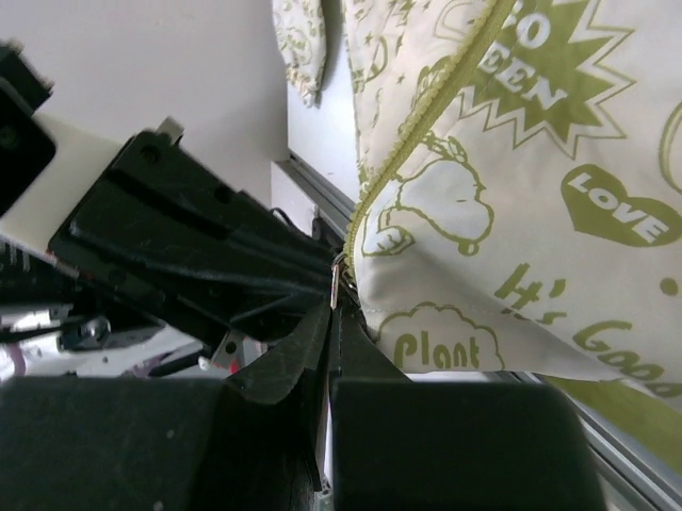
How far away does the spot at pixel (212,71) sit from the point where this was shot (millimeters)?
=> around 593 mm
What is the distance between the spot at pixel (151,155) and the spot at pixel (212,71), measured point to point (millimeters)?
=> around 484 mm
depth of the spot at pixel (203,52)
Give it in millimeters.
=> around 576 mm
From the camera's point of view, is the spot at pixel (586,384) or the spot at pixel (7,226) farther away?
=> the spot at pixel (586,384)
How far into the scene is the spot at pixel (161,245), counting from the camera (millimeters)?
=> around 163 mm
